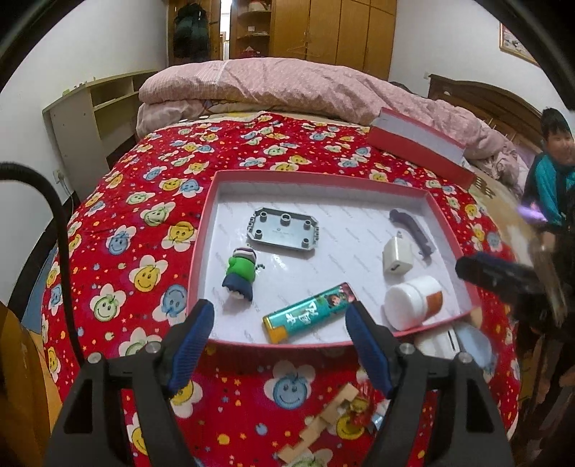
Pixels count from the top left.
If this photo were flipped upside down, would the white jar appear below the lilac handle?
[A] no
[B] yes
A

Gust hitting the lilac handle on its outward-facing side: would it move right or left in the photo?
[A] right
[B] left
B

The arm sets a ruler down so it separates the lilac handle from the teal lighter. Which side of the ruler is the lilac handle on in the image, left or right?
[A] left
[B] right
B

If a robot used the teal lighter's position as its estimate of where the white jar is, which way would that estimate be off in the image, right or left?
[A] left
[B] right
A

